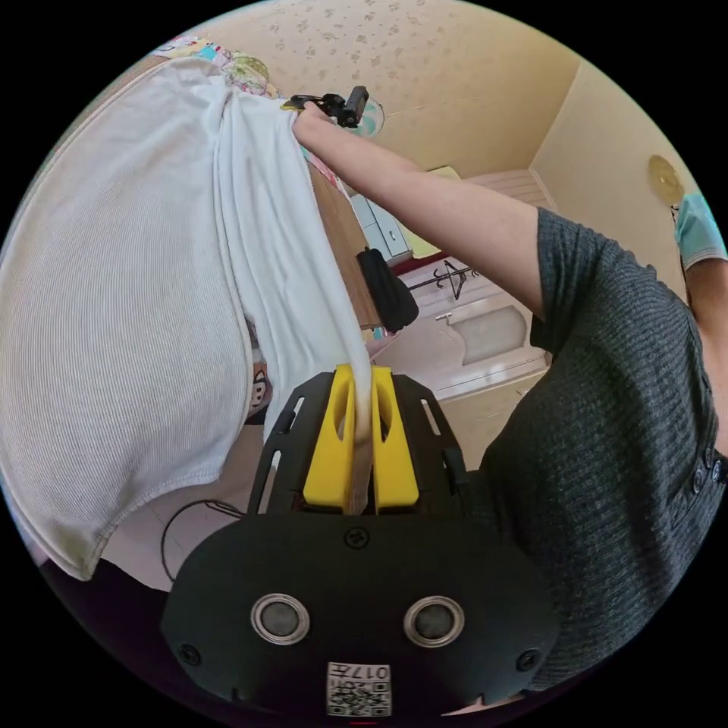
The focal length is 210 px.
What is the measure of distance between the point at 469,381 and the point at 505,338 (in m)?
0.75

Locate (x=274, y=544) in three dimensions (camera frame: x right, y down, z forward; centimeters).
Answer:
(-2.5, 4.6, 4.3)

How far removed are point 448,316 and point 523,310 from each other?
102.8cm

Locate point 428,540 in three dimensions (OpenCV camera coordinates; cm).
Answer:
(1.6, 4.4, 4.5)

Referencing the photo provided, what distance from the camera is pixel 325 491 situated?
6.3 cm

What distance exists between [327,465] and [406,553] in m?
0.04

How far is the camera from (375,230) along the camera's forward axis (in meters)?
2.02

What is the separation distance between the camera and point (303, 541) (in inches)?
1.74

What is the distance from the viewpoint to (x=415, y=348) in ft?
9.00

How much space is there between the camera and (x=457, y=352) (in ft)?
8.59

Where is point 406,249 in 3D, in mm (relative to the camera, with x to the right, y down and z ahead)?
(410, -1284, 2002)

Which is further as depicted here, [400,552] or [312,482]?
[312,482]

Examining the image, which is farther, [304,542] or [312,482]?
[312,482]

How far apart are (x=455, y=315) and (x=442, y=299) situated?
24.9 centimetres

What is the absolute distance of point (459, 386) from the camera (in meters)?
2.70

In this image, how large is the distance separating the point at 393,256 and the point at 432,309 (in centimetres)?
82.3

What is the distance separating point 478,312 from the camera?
94.65 inches

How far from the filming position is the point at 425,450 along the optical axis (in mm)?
76

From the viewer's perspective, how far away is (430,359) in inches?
107.59

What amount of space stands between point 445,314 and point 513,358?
3.669 ft

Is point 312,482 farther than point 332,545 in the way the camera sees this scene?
Yes
